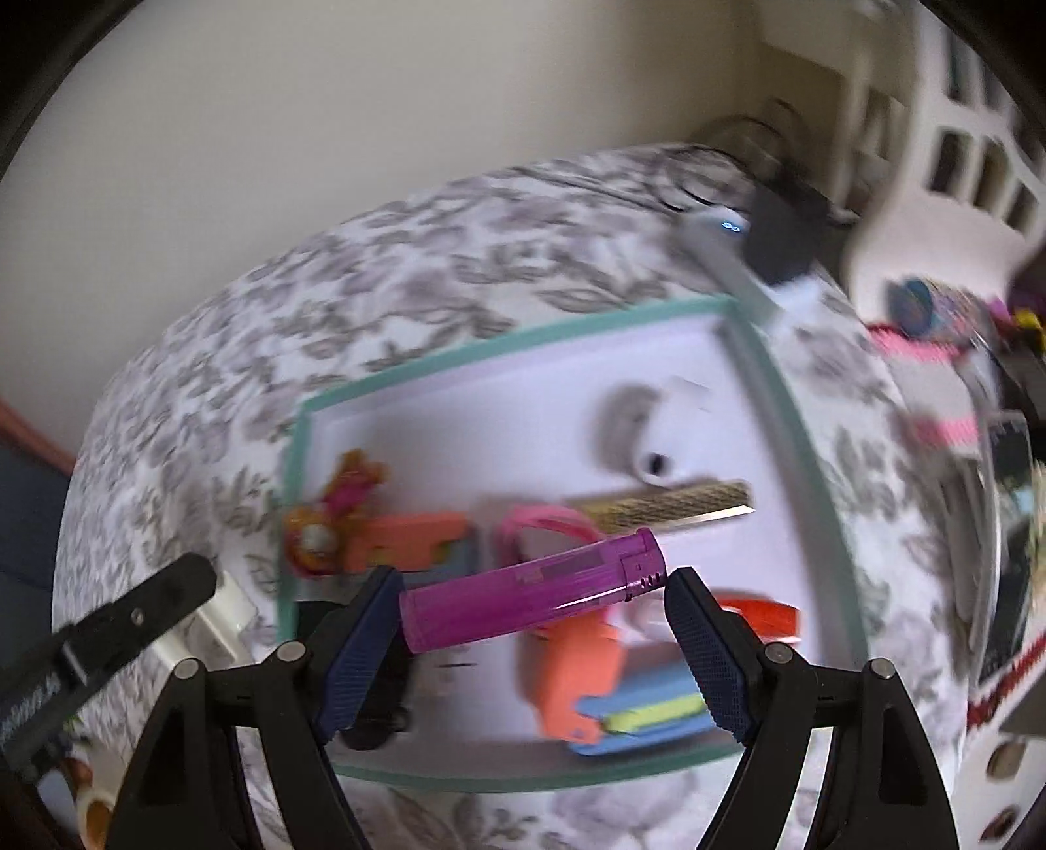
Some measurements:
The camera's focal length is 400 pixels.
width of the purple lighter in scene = 0.8 inches.
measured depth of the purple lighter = 4.3 inches.
